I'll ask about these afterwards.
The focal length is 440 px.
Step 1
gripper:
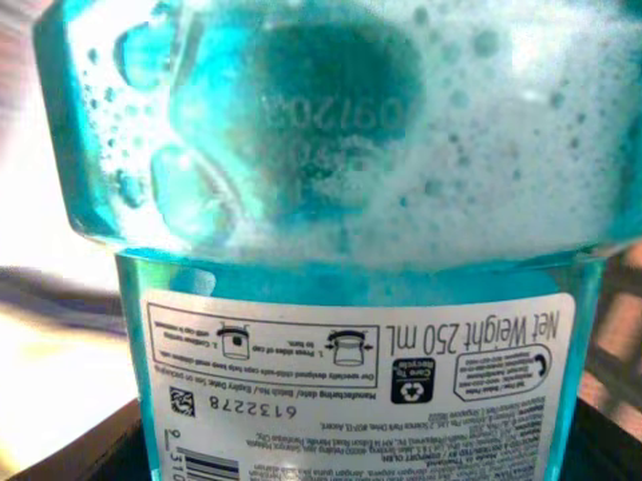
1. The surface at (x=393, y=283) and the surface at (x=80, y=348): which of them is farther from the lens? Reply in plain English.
Farther: the surface at (x=80, y=348)
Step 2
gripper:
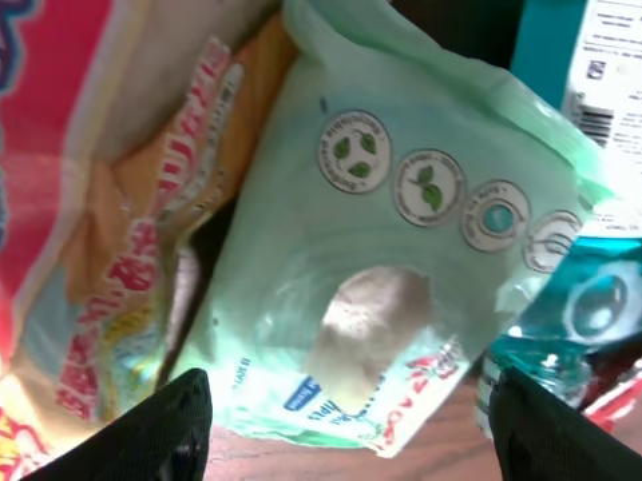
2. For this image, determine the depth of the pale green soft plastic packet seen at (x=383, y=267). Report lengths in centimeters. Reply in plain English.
Roughly 8.7 centimeters.
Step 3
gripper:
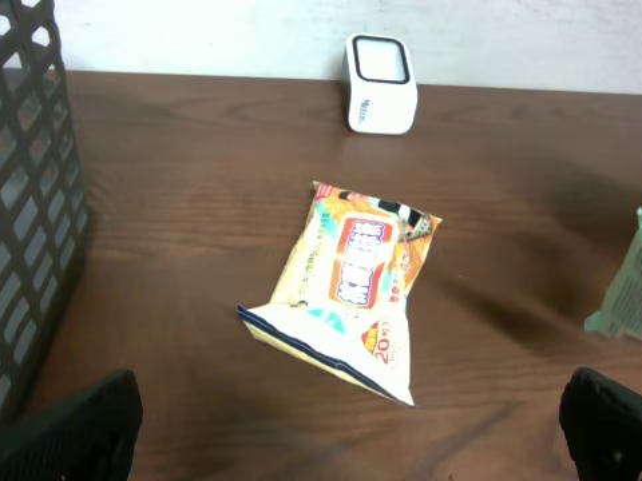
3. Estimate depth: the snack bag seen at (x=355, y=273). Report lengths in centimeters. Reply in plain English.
Close to 36.1 centimeters.
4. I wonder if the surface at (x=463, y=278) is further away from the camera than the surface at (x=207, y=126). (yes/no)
no
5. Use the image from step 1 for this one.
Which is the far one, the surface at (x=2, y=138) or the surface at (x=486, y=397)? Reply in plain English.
I think the surface at (x=2, y=138).
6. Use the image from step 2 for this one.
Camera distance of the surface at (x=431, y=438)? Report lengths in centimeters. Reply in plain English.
The surface at (x=431, y=438) sits about 17.9 centimeters away.
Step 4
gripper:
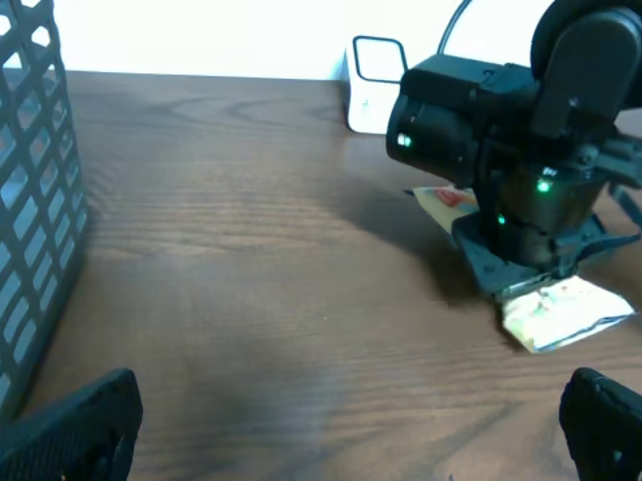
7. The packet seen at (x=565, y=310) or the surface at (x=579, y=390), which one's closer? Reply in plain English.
I'd say the surface at (x=579, y=390).
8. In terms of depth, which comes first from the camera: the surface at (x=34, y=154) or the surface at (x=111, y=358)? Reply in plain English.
It's the surface at (x=34, y=154).
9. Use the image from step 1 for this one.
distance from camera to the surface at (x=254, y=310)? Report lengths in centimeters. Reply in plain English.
The depth is 5.2 centimeters.
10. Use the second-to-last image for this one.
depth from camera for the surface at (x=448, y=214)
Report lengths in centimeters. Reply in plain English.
It's roughly 47.5 centimeters from the lens.
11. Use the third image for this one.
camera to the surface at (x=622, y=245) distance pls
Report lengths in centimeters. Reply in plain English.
Roughly 47.6 centimeters from the viewpoint.
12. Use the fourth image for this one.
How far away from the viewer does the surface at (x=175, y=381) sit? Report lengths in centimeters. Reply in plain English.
It's roughly 30.6 centimeters from the lens.
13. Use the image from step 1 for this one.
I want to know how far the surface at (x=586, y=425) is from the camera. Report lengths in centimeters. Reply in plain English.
Looks like 6.4 centimeters.
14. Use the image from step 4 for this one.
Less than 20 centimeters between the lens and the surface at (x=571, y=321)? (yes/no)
no
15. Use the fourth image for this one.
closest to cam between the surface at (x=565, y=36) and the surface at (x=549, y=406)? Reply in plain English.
Looks like the surface at (x=565, y=36).
